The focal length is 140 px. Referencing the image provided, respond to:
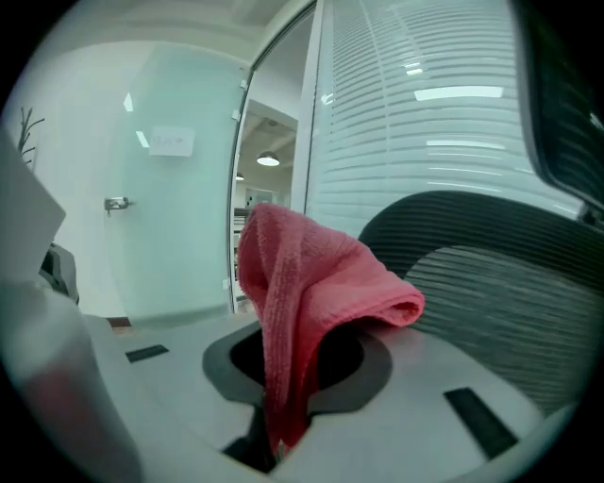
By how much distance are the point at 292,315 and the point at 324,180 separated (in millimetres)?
258

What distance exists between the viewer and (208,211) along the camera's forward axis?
0.890 m

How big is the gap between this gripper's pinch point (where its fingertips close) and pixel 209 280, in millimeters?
1153

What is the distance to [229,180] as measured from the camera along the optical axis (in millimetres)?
950

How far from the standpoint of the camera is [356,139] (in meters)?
0.212

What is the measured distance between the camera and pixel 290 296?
0.213ft

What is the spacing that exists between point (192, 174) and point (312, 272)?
1.115 meters

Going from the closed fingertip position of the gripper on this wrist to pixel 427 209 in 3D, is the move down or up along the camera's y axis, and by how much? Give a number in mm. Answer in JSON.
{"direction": "up", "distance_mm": 73}

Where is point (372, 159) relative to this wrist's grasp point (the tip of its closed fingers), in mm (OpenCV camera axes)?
(115, -175, 89)

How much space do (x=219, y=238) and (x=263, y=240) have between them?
1092 mm

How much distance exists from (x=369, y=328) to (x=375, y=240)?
6.3 cm

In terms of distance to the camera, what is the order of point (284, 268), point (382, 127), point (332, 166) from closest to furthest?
point (284, 268) < point (382, 127) < point (332, 166)

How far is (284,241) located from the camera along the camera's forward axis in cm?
7.3

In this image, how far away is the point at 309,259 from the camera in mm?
74

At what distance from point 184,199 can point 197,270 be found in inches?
20.01

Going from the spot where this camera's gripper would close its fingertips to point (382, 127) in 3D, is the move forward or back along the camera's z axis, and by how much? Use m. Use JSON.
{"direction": "forward", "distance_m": 0.068}

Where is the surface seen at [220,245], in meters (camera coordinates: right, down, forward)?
(-0.632, 0.062, 0.989)

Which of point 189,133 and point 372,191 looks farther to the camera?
point 189,133

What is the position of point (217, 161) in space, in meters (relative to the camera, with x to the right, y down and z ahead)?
(-0.620, -0.546, 0.863)

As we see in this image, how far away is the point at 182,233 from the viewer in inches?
31.14

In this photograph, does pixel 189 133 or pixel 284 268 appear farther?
pixel 189 133

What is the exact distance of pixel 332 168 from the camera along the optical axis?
25.2 cm

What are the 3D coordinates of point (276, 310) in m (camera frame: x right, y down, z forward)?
(-0.013, 0.035, 0.062)

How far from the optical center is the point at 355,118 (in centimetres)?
20.8

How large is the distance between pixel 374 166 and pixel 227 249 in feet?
3.656

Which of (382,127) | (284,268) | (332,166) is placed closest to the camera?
(284,268)

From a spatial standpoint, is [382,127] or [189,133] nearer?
[382,127]
